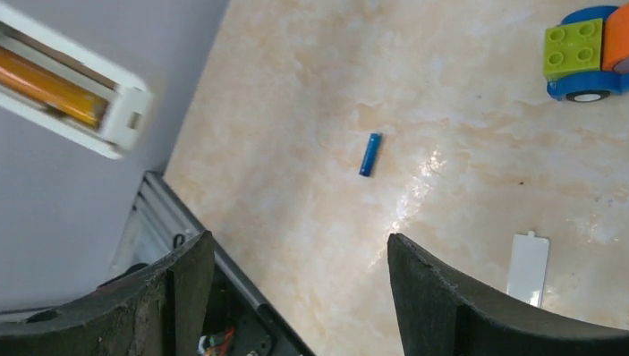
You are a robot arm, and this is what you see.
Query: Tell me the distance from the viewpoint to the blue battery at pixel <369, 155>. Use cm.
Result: That's 38.2 cm.
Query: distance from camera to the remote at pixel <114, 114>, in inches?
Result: Estimated at 5.2 in.
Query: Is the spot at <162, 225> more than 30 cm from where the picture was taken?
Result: Yes
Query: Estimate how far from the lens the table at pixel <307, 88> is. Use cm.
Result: Roughly 45.7 cm from the viewpoint.
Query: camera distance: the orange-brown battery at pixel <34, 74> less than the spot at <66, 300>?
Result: Yes
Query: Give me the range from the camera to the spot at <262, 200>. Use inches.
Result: 19.1 in.
